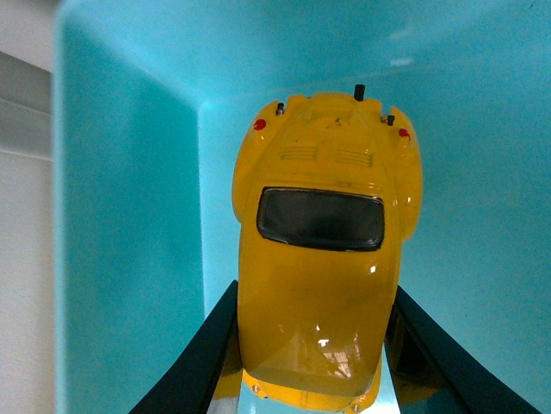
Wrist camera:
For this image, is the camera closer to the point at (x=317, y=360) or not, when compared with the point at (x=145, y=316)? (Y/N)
Y
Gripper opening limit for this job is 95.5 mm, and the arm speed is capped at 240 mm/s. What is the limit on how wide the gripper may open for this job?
95.5 mm
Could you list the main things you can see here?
yellow toy car, teal bin, black gripper fingers
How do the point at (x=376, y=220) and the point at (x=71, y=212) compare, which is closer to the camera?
The point at (x=376, y=220) is nearer the lens.
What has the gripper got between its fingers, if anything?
a yellow toy car
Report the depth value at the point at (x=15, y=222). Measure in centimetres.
Close to 25.2 centimeters.
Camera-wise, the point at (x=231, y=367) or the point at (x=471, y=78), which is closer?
Going with the point at (x=231, y=367).
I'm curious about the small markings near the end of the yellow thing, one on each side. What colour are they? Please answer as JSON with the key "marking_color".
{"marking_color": "red"}
